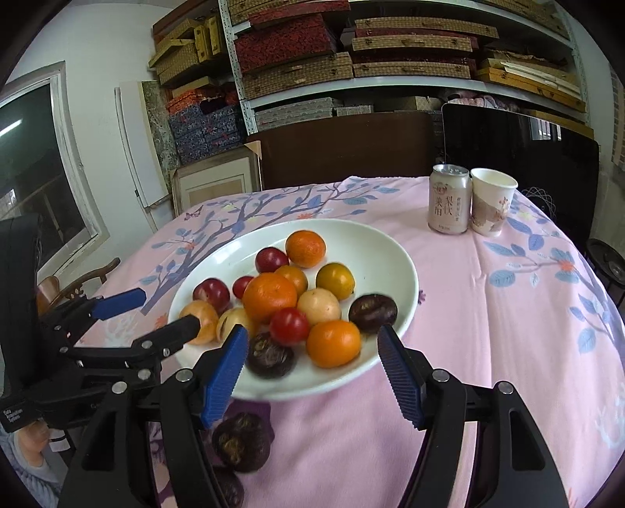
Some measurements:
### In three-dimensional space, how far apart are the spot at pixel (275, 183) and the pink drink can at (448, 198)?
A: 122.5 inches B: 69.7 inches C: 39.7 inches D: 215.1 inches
C

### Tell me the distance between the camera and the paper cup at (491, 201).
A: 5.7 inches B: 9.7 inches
B

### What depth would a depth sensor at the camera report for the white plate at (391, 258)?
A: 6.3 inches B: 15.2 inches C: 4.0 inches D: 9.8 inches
D

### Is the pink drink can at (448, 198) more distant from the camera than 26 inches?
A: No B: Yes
A

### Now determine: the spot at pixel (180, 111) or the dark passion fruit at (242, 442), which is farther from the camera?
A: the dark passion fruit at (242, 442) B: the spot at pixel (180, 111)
B

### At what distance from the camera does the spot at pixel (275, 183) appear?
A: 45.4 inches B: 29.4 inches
A

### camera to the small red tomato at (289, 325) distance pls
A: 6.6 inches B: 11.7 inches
A

